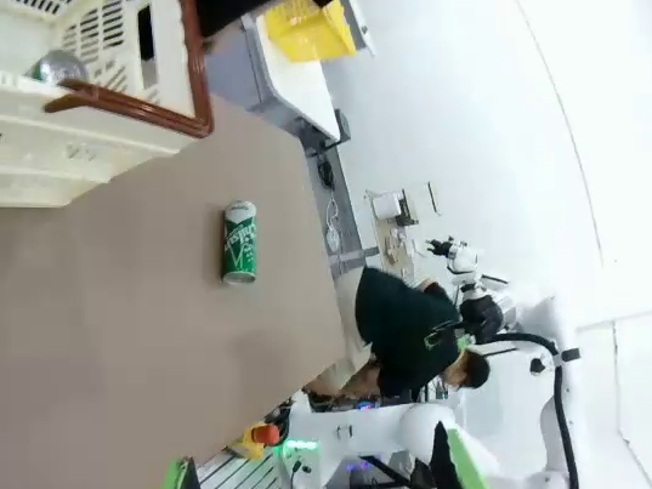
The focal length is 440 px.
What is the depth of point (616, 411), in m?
3.33
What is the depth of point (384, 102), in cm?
394.6
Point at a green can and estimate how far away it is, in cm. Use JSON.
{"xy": [238, 263], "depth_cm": 66.0}
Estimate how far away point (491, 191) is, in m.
3.65
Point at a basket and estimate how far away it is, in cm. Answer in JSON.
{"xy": [306, 32], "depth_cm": 109.1}
